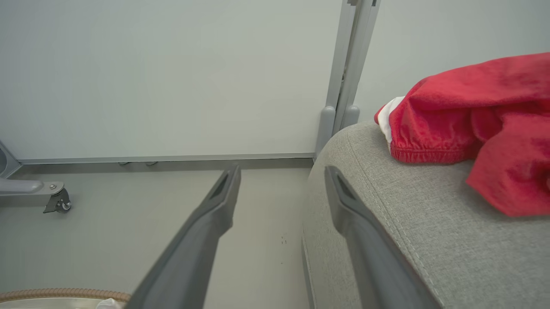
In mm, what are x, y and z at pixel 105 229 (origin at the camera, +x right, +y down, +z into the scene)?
(-435, 197, 530)

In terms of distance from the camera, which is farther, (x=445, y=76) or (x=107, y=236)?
(x=107, y=236)

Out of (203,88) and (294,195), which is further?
(294,195)

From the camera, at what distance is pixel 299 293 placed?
1.393 ft

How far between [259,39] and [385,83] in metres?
0.340

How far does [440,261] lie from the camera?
15.1 centimetres

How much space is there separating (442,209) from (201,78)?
0.516 metres

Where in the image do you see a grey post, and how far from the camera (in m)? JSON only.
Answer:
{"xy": [343, 64], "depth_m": 0.514}

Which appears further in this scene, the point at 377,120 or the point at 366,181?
the point at 377,120

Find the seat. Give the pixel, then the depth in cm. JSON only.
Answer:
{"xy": [408, 240], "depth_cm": 17.1}

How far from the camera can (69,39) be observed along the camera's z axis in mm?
435

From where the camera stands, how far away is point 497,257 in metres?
0.138

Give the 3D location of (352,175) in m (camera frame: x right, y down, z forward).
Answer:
(0.093, 0.027, 0.249)

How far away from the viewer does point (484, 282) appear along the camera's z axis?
0.431 feet

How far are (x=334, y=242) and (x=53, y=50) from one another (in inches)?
27.01

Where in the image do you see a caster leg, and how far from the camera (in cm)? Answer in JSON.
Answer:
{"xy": [55, 202], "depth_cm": 53.4}

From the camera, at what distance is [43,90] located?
0.494m

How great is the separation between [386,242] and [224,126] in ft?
1.847

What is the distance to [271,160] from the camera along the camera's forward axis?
744 millimetres

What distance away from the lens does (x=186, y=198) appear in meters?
0.610
